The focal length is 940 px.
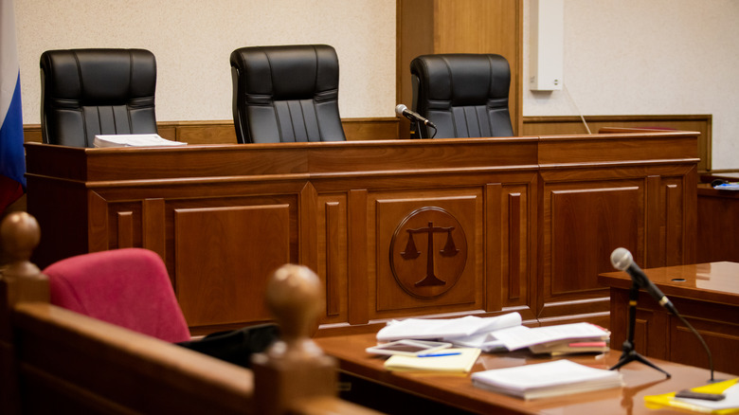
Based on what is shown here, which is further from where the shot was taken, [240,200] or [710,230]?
[710,230]

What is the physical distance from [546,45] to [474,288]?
10.7ft

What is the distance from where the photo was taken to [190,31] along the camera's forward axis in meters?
5.84

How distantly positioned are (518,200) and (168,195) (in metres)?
1.55

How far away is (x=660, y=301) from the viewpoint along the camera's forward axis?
2.08 metres

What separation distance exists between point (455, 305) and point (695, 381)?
1.97 meters

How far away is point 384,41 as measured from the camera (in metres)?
6.45

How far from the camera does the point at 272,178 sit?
3.72m

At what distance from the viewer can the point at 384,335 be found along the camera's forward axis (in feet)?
7.75

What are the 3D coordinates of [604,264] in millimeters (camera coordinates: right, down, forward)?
(1088, 265, 4336)

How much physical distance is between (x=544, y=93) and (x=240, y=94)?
313 centimetres

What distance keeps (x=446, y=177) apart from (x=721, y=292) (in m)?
1.46

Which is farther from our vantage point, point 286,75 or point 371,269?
point 286,75

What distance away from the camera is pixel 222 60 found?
5934mm

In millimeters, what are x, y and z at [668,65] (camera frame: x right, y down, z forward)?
(2406, -1140, 7551)

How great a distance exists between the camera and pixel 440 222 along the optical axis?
4.00 m

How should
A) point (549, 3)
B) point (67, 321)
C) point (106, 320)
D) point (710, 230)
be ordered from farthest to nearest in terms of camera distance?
point (549, 3) → point (710, 230) → point (106, 320) → point (67, 321)

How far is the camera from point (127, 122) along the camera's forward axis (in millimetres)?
4496

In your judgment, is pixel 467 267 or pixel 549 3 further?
pixel 549 3

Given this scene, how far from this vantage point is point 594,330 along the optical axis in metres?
2.33

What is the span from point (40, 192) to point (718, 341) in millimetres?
2691

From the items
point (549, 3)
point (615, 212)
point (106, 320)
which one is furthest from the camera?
point (549, 3)

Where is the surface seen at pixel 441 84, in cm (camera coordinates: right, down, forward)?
(37, -64, 489)
